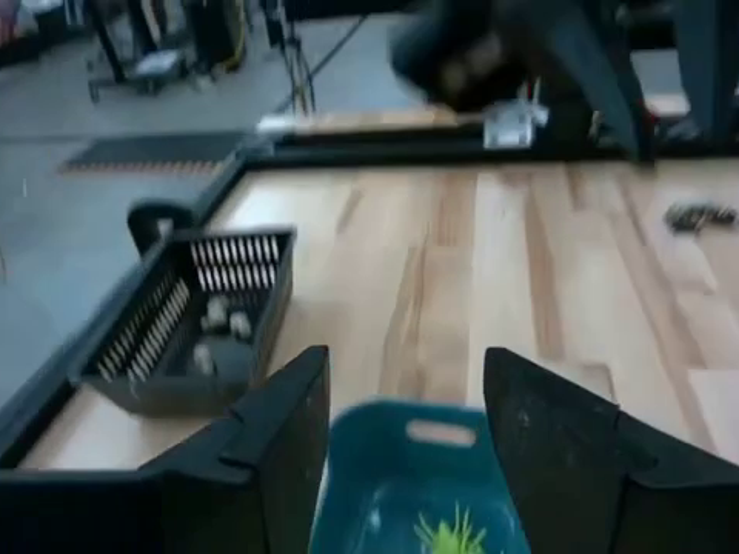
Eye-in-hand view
Can you tell how far the teal bin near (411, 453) is from the camera? 0.252m
How far is the small black spider near (688, 217) from the end effector fingertips? 0.412m
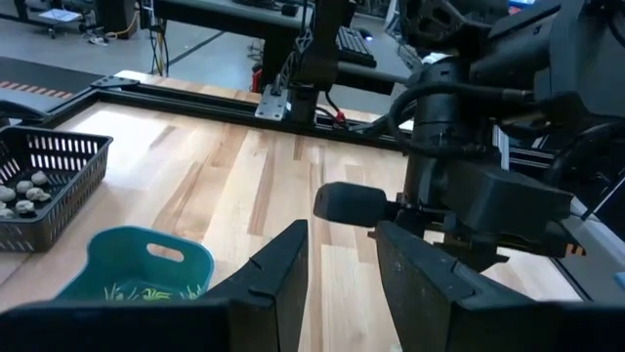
Can you tell how far the black basket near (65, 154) is from the camera? 0.376m
How far is the teal bin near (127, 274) from the end effector fingertips? 0.248m
